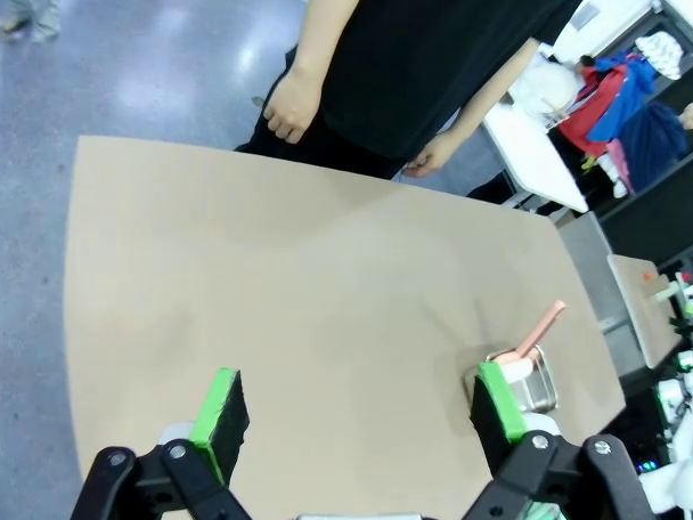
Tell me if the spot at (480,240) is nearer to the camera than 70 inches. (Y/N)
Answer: Y
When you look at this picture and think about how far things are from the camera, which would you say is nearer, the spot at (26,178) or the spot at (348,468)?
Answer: The spot at (348,468)
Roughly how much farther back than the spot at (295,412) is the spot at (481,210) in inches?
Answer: 18.0 inches
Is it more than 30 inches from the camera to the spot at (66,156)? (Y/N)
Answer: Y
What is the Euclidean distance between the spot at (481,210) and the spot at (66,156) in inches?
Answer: 53.6 inches
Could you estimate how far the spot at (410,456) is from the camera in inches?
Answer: 18.8 inches
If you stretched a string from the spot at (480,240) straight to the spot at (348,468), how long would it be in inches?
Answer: 21.8 inches
